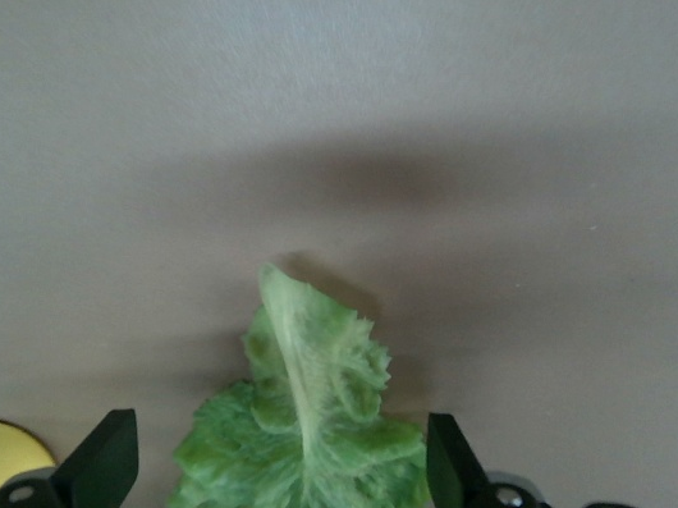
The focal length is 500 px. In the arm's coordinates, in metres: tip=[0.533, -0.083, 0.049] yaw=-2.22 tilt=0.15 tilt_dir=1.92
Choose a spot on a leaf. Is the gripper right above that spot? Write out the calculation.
Leaf: pixel (292, 461)
Spot straight below the gripper: (296, 381)
Offset right in the image ≈ -0.004 m
Offset up in the image ≈ -0.046 m
Image right, in the arm's axes = (cos(yaw), sin(yaw)) = (cos(-2.22), sin(-2.22)) = (-0.605, -0.797)
Image up, in the arm's axes = (-sin(yaw), cos(yaw)) = (0.797, -0.605)
Move = offset right × image right + offset up × image up = -0.004 × (-0.605, -0.797) + (-0.046) × (0.797, -0.605) = (-0.034, 0.031) m
Target = tip + move = (0.533, -0.083) + (-0.034, 0.031) = (0.499, -0.052) m
Distance to move = √((-0.034)² + 0.031²) = 0.046 m
Lined up (within 0.02 m)? 0.046 ≥ 0.02, so no
